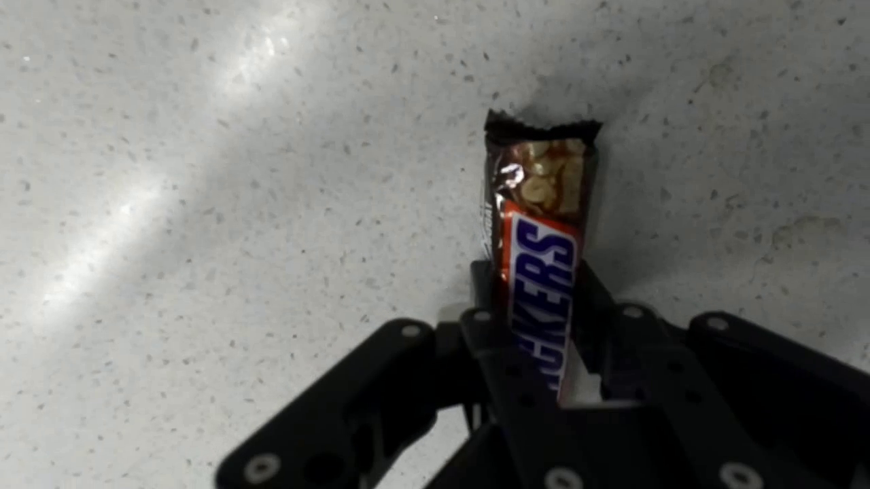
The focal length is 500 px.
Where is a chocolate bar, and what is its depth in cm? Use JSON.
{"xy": [542, 160], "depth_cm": 13.3}
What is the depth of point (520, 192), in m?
0.137
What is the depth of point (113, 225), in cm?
17.9
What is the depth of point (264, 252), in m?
0.180
